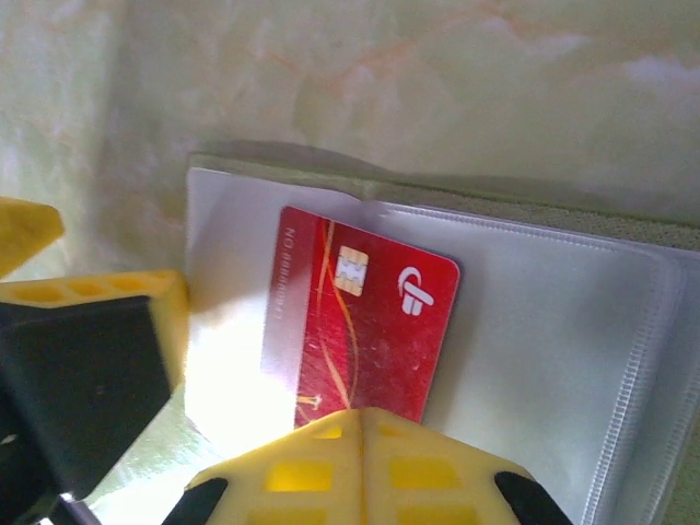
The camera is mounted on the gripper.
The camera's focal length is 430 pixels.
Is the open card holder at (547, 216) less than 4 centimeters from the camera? no
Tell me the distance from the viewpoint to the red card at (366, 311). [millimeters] 110 millimeters
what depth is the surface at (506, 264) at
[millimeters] 89 millimeters
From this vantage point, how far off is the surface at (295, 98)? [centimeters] 13 centimeters
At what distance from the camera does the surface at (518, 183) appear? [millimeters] 94 millimeters
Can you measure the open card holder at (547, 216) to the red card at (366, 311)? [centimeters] 5 centimeters
